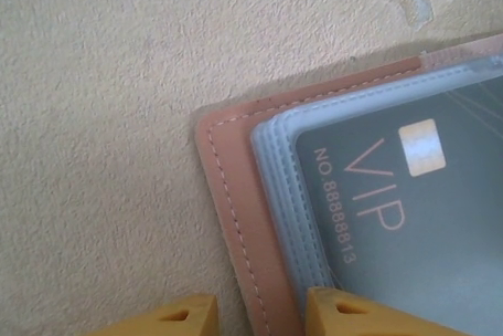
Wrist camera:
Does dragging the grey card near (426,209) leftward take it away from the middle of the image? No
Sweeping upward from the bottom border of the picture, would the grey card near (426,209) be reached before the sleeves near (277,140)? Yes
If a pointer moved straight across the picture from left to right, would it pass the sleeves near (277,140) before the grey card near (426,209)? Yes
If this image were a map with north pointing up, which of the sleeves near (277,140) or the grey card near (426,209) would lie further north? The sleeves
